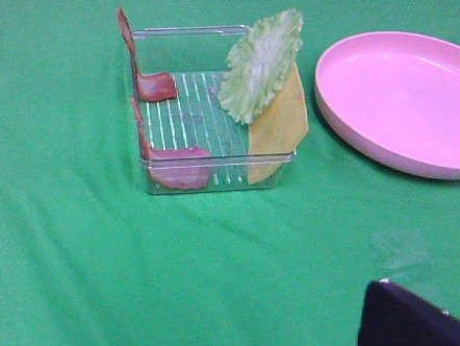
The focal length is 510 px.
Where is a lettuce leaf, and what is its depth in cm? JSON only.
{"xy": [262, 62], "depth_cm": 50.3}
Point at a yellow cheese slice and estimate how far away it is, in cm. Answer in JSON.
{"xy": [285, 124], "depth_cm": 44.8}
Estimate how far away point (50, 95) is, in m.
0.538
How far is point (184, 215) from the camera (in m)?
0.446
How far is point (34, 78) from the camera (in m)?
0.554
